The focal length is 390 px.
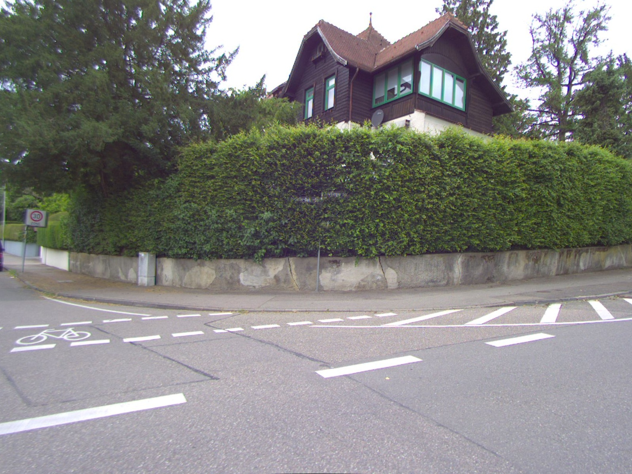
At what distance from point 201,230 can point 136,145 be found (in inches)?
137

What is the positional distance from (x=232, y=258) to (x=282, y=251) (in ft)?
5.62

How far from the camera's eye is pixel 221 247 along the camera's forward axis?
41.1 ft

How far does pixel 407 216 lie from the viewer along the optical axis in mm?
11721

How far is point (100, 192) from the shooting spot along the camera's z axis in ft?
55.4

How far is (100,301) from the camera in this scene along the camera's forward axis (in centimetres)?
1048

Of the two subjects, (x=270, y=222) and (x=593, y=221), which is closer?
(x=270, y=222)

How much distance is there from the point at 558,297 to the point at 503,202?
364cm

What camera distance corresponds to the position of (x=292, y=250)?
40.6 ft

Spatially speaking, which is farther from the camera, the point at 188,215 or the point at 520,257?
the point at 520,257

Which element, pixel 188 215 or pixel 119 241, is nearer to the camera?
pixel 188 215

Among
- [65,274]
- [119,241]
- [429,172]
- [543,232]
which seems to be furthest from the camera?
[65,274]

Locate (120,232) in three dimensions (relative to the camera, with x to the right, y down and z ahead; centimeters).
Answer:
(-766, -19, 1531)

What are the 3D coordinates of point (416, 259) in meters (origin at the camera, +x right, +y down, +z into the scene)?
(3.15, 0.68, 12.11)

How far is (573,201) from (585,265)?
11.5 ft

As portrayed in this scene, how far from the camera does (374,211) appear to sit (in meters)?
11.6

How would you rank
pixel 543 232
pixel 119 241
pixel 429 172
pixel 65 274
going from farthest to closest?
pixel 65 274 → pixel 119 241 → pixel 543 232 → pixel 429 172

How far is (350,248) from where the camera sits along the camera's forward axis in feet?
40.6

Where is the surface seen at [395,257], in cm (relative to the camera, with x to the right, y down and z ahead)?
(248, 61, 1199)

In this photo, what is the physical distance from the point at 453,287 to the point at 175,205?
30.9 feet

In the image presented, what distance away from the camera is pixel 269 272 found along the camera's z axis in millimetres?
12313

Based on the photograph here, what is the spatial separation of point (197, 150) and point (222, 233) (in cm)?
297

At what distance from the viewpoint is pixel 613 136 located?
17721mm
